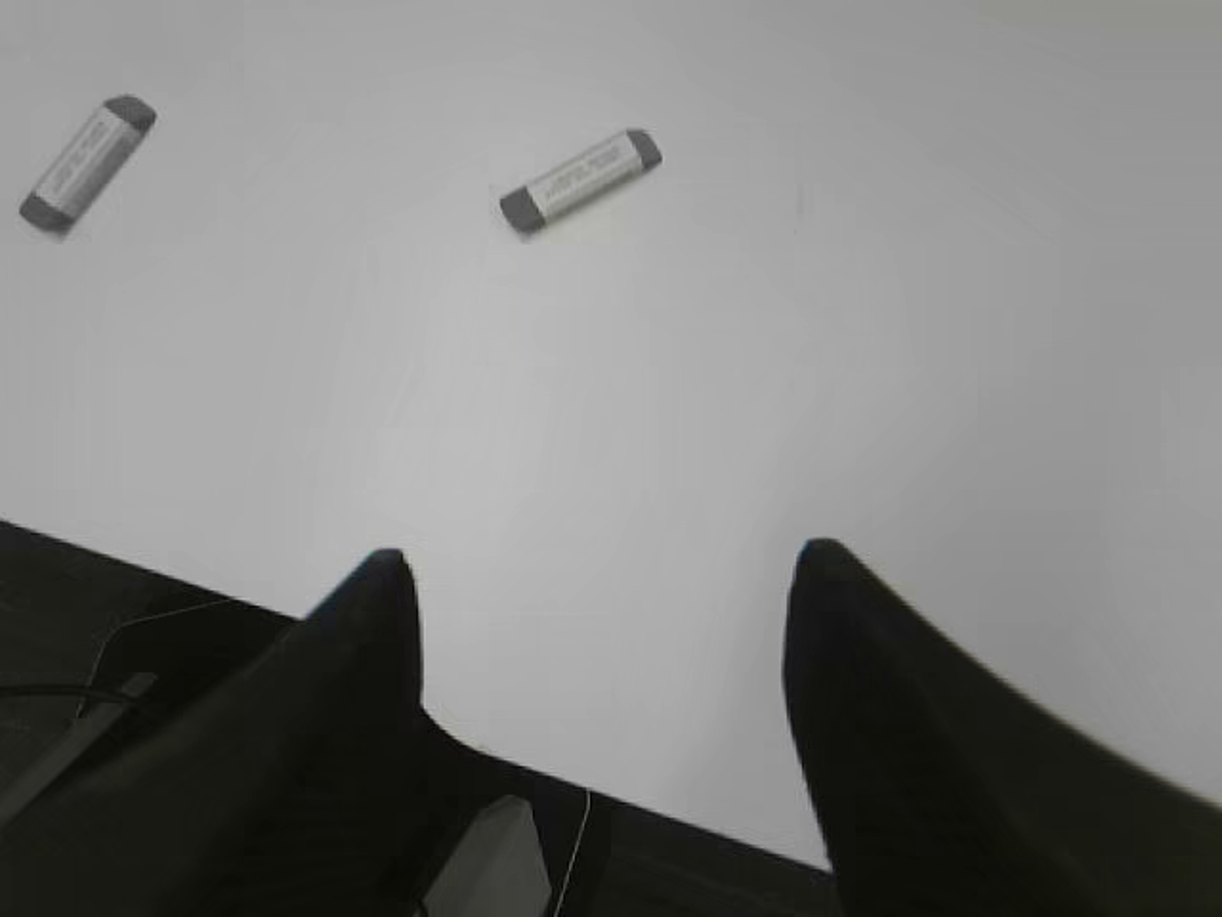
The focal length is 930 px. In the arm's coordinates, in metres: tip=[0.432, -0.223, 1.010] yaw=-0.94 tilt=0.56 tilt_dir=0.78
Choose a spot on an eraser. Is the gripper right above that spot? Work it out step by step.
Eraser: pixel (625, 153)
Where the gripper would land: (651, 570)
Error right in the picture: about -0.008 m
Error up in the picture: about 0.156 m
Picture right, in the arm's axes = (cos(yaw), sin(yaw)) = (cos(-0.94), sin(-0.94)) = (0.590, -0.808)
Picture up, in the arm's axes = (-sin(yaw), cos(yaw)) = (0.808, 0.590)
Move = error right * picture right + error up * picture up = -0.008 * (0.590, -0.808) + 0.156 * (0.808, 0.590) = (0.121, 0.099) m
Target = tip + move = (0.432, -0.223) + (0.121, 0.099) = (0.553, -0.124) m
Length of the move = sqrt(0.121^2 + 0.099^2) = 0.156 m
Lined up (within 0.02 m)? 0.156 >= 0.02, so no
